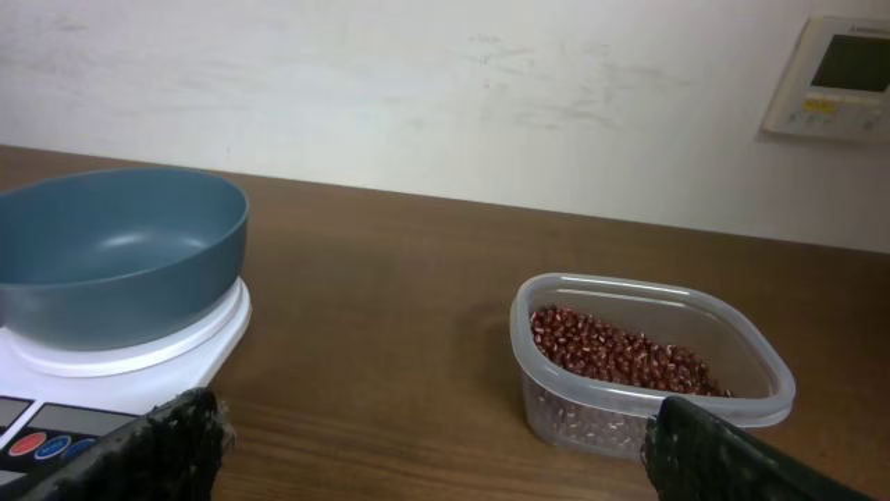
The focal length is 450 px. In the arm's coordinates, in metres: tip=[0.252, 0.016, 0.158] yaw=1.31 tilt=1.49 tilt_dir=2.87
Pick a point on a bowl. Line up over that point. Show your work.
Bowl: pixel (121, 238)
Going straight down, the gripper lands: below the image
Gap right in the image: about -0.252 m
Gap up in the image: about 0.255 m
Image right, in the arm's axes = (cos(yaw), sin(yaw)) = (cos(1.31), sin(1.31)) = (0.258, 0.966)
Image up, in the arm's axes = (-sin(yaw), cos(yaw)) = (-0.966, 0.258)
Move = gap right * image right + gap up * image up = -0.252 * (0.258, 0.966) + 0.255 * (-0.966, 0.258) = (-0.311, -0.178) m
Goal = tip + move = (0.252, 0.016) + (-0.311, -0.178) = (-0.059, -0.162) m
Length of the move = sqrt((-0.311)^2 + (-0.178)^2) = 0.358 m
Lined up already (within 0.02 m)? 0.358 >= 0.02, so no
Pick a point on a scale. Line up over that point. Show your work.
Scale: pixel (75, 394)
Going straight down, the gripper lands: below the image
Gap right in the image: about -0.208 m
Gap up in the image: about 0.125 m
Image right, in the arm's axes = (cos(yaw), sin(yaw)) = (cos(1.31), sin(1.31)) = (0.258, 0.966)
Image up, in the arm's axes = (-sin(yaw), cos(yaw)) = (-0.966, 0.258)
Move = gap right * image right + gap up * image up = -0.208 * (0.258, 0.966) + 0.125 * (-0.966, 0.258) = (-0.174, -0.169) m
Goal = tip + move = (0.252, 0.016) + (-0.174, -0.169) = (0.078, -0.153) m
Length of the move = sqrt((-0.174)^2 + (-0.169)^2) = 0.243 m
Lined up already (within 0.02 m)? 0.243 >= 0.02, so no
